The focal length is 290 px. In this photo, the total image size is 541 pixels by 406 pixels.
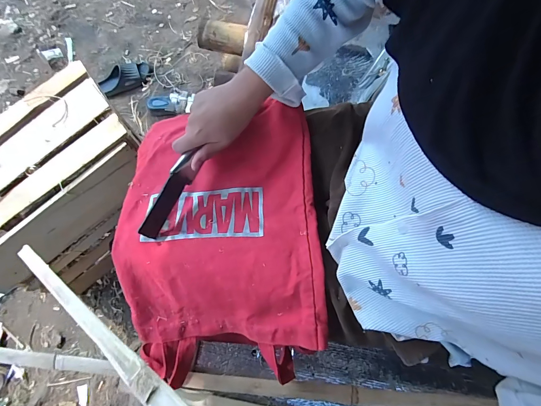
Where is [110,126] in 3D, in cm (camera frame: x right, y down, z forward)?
(-37.1, -17.8, 67.4)

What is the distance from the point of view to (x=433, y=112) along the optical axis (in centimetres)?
23.7

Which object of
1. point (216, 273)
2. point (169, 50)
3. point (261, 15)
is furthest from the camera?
point (169, 50)

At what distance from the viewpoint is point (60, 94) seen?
0.711m

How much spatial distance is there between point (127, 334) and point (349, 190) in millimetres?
905

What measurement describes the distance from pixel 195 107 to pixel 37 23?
1.579 metres

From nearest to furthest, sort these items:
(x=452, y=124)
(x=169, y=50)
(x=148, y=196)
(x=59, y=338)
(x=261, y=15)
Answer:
1. (x=452, y=124)
2. (x=148, y=196)
3. (x=261, y=15)
4. (x=59, y=338)
5. (x=169, y=50)

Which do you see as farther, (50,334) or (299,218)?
(50,334)

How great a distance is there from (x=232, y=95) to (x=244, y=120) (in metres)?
0.035

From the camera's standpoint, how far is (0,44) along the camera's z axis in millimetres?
1312

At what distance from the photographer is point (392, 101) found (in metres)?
0.285

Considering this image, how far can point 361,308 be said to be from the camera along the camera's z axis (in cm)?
36.0

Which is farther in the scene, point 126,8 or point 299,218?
point 126,8

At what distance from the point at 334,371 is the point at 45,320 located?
980 millimetres

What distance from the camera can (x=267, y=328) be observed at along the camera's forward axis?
394 mm

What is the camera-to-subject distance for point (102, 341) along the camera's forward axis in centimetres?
32.4

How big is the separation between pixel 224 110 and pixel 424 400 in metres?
0.521

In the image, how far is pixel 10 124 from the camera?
700 mm

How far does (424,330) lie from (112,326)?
0.950 meters

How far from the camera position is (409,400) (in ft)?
1.488

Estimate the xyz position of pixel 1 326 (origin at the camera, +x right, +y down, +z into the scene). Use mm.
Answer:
(-913, 418, 964)

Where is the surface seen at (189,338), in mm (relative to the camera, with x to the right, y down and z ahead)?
(-122, 204, 435)

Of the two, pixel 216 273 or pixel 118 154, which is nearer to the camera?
pixel 216 273
